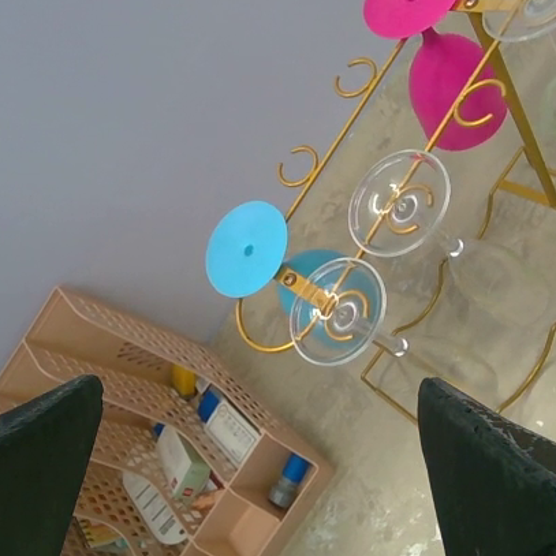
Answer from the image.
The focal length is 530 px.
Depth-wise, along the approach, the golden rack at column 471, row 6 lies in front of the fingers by 31.0cm.
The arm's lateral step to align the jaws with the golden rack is 13.6cm to the right.
